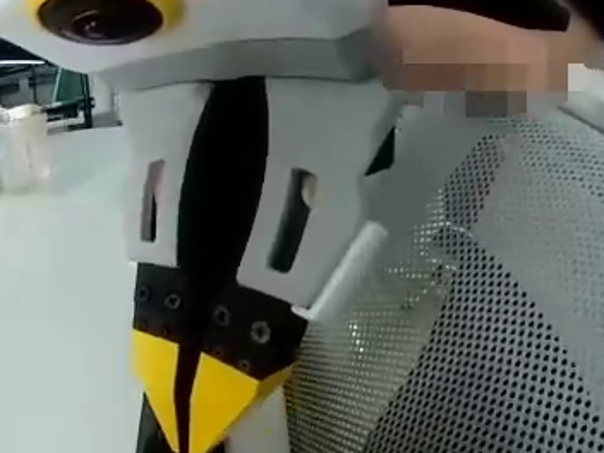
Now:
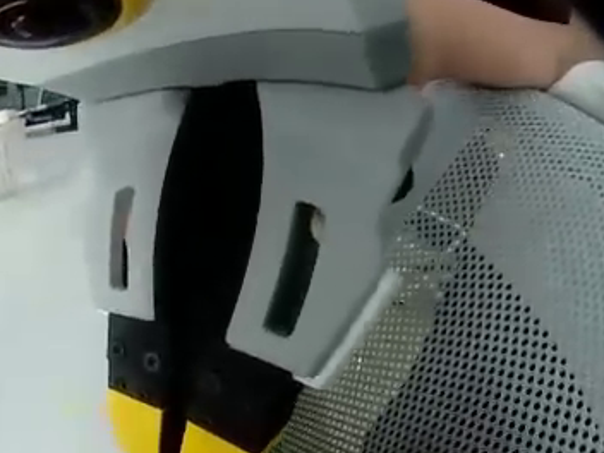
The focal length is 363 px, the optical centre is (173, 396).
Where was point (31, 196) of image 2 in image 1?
[51, 190]
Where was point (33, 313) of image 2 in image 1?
[55, 299]
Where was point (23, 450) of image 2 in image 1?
[45, 427]
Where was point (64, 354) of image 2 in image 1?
[86, 338]
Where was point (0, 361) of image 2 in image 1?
[23, 343]
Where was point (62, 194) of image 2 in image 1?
[82, 189]
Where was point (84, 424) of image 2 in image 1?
[106, 404]
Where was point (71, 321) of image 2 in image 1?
[92, 308]
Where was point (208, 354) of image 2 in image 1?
moved
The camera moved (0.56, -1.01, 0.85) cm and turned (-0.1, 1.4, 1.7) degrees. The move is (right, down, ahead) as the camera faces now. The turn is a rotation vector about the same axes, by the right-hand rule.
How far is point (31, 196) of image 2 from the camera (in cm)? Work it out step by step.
Same point in image 1: (51, 190)
Lens distortion: too large to triangulate
Depth by eye ≈ 44.7 cm
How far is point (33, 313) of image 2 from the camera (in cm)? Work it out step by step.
Same point in image 1: (55, 299)
Lens distortion: too large to triangulate
Depth by eye ≈ 25.7 cm
